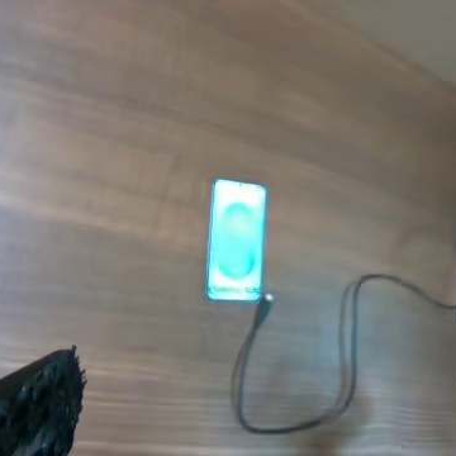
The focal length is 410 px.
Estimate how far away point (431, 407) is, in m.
0.642
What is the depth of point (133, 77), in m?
0.471
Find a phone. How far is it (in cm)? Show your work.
Pixel: (238, 196)
Opposite edges: (233, 300), (240, 183)
Apparent size = √((240 − 233)² + (300 − 183)²) = 117 px
Actual size ≈ 14.5 cm
Depth = focal length × actual size ÷ apparent size = 410 × 14.5 ÷ 117 = 50.8 cm
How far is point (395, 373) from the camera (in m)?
0.613
